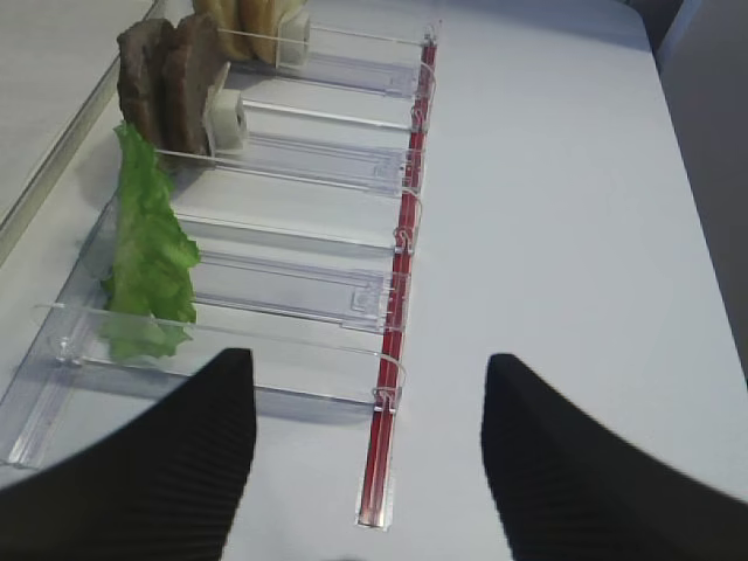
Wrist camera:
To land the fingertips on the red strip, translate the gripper 0.004 m right, 0.117 m down and 0.138 m forward.
